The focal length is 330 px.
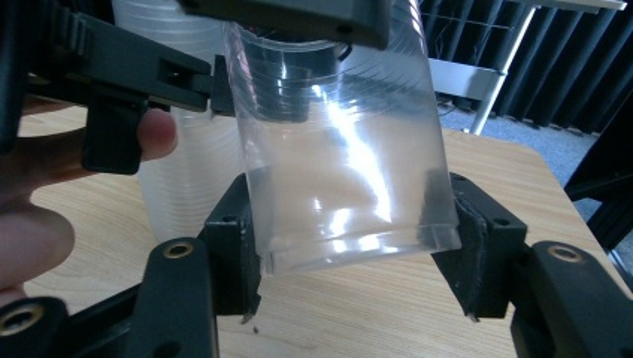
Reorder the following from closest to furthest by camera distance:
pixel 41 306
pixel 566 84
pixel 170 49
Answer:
pixel 41 306, pixel 170 49, pixel 566 84

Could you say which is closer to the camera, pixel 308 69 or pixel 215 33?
pixel 308 69

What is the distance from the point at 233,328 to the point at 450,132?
373mm

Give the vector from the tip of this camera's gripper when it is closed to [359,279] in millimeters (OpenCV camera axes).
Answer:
(22, 66, 118)

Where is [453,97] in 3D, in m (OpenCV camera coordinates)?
(0.856, -0.504, 2.021)

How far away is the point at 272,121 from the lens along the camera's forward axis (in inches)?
2.95

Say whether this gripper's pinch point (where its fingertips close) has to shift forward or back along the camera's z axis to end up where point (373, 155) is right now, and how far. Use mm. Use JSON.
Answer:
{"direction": "back", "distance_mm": 38}

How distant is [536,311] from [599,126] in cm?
249.4

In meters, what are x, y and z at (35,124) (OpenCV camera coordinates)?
(-0.299, -0.057, 0.343)

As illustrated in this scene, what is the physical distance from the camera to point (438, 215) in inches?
3.00

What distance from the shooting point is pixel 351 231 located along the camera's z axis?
0.071m

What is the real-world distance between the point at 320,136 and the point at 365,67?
1.9 cm

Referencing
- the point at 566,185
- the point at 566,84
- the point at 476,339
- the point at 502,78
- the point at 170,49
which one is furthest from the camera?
the point at 566,84

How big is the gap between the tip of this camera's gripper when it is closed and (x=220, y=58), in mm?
70

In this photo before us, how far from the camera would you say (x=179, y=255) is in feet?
0.217

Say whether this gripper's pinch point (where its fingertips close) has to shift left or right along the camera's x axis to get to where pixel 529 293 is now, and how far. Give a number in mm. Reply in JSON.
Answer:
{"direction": "right", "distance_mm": 36}

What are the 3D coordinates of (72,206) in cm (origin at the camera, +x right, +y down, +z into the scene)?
(-19.3, 2.2, 25.5)

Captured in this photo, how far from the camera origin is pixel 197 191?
0.202 m

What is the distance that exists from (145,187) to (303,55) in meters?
0.170

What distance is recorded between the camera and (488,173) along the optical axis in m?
0.367

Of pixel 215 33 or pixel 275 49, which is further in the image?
pixel 215 33

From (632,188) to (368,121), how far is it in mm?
1394

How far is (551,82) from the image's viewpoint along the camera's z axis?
1861 millimetres

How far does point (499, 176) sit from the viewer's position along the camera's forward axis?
1.194ft

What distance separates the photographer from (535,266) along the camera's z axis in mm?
65

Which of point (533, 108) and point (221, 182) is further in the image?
point (533, 108)

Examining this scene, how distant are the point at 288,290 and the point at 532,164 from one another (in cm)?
34.6
